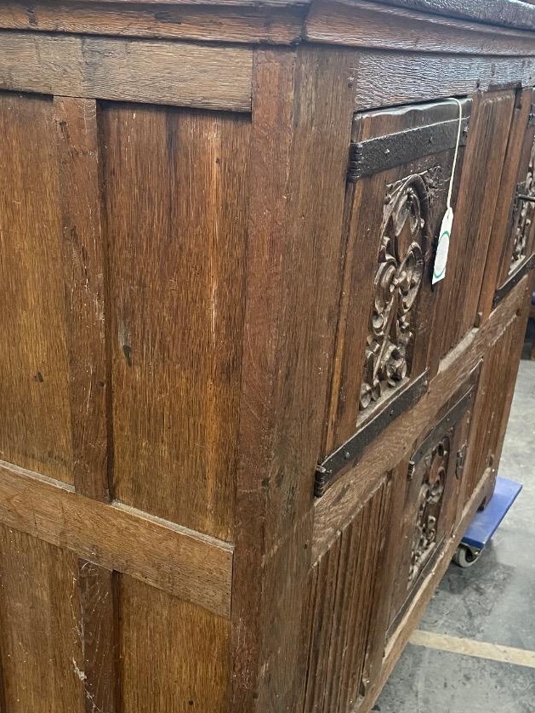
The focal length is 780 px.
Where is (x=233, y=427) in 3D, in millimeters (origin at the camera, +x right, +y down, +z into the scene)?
(-47, 98, 1074)

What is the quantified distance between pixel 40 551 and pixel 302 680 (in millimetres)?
535

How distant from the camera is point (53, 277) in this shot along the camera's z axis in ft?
3.82

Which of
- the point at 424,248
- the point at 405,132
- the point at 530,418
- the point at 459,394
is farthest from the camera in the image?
the point at 530,418

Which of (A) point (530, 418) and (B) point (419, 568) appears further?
(A) point (530, 418)

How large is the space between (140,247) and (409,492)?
1.06m

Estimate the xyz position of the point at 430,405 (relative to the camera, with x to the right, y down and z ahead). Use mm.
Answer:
(383, 116, 1853)

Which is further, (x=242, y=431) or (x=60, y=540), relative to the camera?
(x=60, y=540)

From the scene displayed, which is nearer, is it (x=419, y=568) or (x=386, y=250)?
(x=386, y=250)

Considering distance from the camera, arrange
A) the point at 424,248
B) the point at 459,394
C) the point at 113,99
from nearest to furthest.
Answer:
the point at 113,99
the point at 424,248
the point at 459,394

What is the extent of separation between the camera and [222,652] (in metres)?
1.20

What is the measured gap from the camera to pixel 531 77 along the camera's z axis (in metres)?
2.11

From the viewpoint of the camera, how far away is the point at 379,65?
1.08 metres

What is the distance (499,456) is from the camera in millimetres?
3138

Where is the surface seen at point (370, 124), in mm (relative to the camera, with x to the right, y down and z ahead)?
(143, -323, 1110)

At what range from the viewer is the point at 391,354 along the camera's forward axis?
5.03 feet

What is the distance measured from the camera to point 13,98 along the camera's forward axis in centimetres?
110

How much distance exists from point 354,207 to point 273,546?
0.50 meters

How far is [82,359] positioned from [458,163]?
36.1 inches

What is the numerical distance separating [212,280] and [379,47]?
38 cm

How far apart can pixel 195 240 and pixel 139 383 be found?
0.25 metres

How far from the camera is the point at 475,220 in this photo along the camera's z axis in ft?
6.35

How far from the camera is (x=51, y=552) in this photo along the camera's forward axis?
1.34 metres
